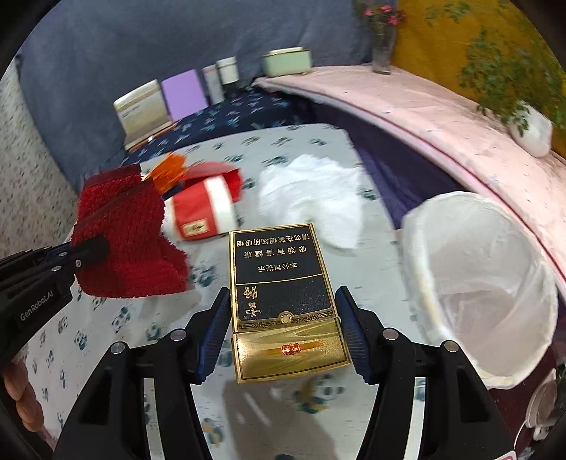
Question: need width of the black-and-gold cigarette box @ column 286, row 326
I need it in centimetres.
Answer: I'd estimate 5 cm.

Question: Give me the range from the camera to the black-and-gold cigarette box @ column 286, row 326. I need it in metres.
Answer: Looks like 0.10 m.

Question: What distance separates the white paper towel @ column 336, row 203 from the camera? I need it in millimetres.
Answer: Estimated at 222 mm.

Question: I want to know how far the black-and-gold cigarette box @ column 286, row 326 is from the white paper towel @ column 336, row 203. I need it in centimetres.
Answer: About 15 cm apart.

